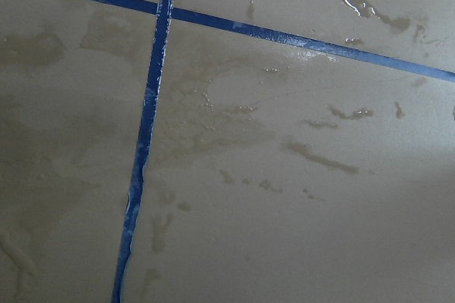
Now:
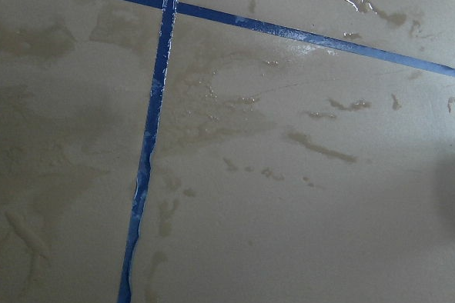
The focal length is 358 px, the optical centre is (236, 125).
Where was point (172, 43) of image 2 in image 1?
[166, 50]
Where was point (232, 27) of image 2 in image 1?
[230, 33]
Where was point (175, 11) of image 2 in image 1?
[170, 16]
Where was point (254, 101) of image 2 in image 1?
[252, 110]
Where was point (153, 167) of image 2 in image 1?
[146, 180]
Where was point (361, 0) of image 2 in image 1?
[363, 4]
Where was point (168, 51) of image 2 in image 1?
[163, 58]
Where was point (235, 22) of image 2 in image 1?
[233, 28]
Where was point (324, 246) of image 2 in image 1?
[325, 261]
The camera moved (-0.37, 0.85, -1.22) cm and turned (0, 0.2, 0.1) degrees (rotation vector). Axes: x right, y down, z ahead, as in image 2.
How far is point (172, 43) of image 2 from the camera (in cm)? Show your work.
Match in image 1: (166, 50)
Lens distortion: small
Without the rotation = (166, 50) rotated by (0, -0.2, -0.1) degrees = (165, 50)
Disparity in x = 165 - 172 = -7 px, too small to triangulate
Depth by eye ~ 30.3 cm
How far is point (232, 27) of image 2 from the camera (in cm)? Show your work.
Match in image 1: (230, 33)
Lens distortion: small
Without the rotation = (230, 33) rotated by (0, -0.2, -0.1) degrees = (229, 33)
Disparity in y = 33 - 27 = 6 px, too small to triangulate
Depth by eye ~ 32.0 cm
